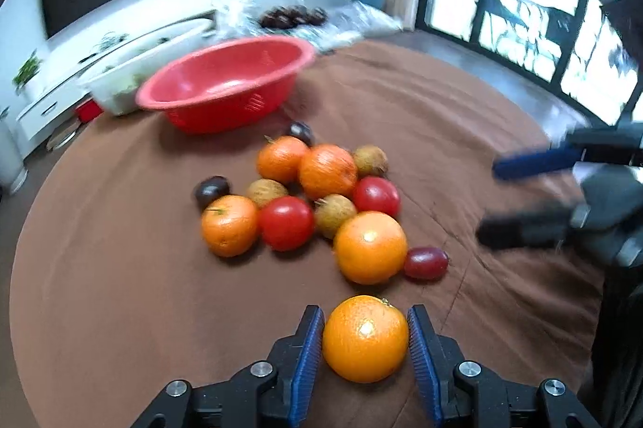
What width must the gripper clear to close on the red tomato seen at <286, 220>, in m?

0.032 metres.

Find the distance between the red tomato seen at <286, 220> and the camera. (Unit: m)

0.160 metres.

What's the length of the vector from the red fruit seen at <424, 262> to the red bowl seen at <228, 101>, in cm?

20.1 centimetres.

